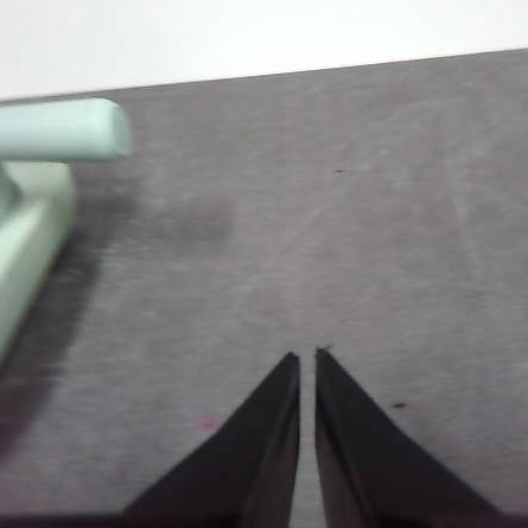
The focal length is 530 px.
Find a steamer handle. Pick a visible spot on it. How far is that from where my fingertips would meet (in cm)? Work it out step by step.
Where the fingertips would meet: pixel (309, 370), depth ~ 12.3 cm
Steamer handle: pixel (42, 131), depth ~ 25.9 cm
Forward = object depth - fingertip depth = 25.9 - 12.3 = 13.6 cm
Right of the fingertips ~ -12.8 cm
Down from the fingertips ~ -8.3 cm
Distance = sqrt(forward**2 + right**2 + down**2) = sqrt(13.6**2 + (-12.8)**2 + (-8.3)**2) = 20.4 cm
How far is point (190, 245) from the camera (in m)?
0.370
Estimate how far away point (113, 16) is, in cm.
63.0
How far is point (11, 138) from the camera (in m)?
0.263
